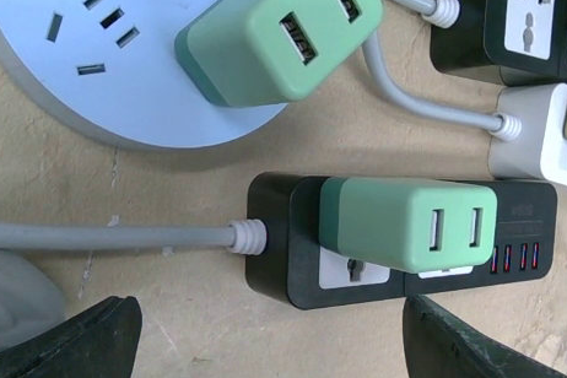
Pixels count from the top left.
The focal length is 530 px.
Excluding the object nearer the right edge of the view, which one remains, the round light-blue socket at pixel (x=50, y=79) or the black power strip at pixel (x=296, y=275)? Answer: the round light-blue socket
Which way would a fan aimed from the round light-blue socket at pixel (x=50, y=79) at the black power strip at pixel (x=296, y=275) push the air, right or left as seen by the camera? Answer: right
Within the frame, could more equal-width items be lined up side by side to the right of the white strip at pixel (x=535, y=128) than to its left? Answer: no
If I flick the white strip at pixel (x=535, y=128) sideways toward whichever left-or-right border of the image is closest, does it go left or right? Answer: right
